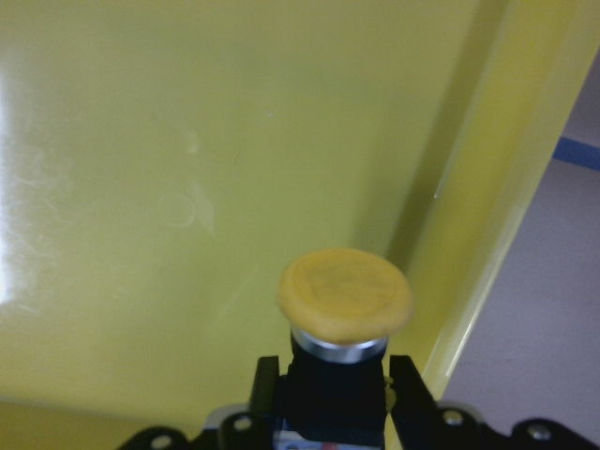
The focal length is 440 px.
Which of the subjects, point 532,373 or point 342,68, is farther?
point 532,373

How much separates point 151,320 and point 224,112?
0.099m

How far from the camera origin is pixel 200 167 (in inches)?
6.98

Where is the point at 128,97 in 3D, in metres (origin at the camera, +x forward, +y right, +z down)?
(0.166, -0.066, -0.049)

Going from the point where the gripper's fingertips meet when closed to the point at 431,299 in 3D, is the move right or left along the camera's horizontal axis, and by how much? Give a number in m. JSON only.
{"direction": "right", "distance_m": 0.044}

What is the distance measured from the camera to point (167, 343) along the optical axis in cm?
20.4

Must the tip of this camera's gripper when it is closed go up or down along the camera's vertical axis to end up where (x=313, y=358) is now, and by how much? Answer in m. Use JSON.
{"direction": "up", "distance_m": 0.019}

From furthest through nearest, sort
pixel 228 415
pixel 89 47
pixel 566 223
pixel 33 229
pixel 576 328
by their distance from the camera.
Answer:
1. pixel 576 328
2. pixel 566 223
3. pixel 33 229
4. pixel 89 47
5. pixel 228 415

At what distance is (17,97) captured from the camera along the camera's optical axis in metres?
0.163

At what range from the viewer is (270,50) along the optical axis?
16.5 centimetres

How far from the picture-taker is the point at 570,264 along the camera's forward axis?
9.11 inches

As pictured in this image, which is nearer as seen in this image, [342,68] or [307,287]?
[307,287]

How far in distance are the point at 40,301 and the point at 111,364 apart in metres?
0.043

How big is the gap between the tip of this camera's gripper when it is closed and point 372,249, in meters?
0.061

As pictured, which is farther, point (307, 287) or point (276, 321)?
point (276, 321)

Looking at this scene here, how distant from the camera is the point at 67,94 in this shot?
0.164m

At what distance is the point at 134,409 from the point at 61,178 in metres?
0.117

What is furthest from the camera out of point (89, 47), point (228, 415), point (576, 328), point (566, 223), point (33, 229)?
point (576, 328)

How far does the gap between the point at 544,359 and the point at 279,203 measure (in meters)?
0.185

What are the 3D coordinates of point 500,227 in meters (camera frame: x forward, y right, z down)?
(0.173, 0.079, 0.001)

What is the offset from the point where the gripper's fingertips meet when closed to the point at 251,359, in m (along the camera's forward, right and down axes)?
(0.050, -0.036, 0.007)

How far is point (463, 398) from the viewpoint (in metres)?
0.255

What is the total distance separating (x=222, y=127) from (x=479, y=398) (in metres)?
0.212

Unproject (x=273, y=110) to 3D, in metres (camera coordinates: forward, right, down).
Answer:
(0.172, -0.011, -0.045)

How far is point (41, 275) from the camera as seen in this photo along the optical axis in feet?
0.615

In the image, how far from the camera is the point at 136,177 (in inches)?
6.96

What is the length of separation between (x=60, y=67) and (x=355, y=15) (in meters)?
0.111
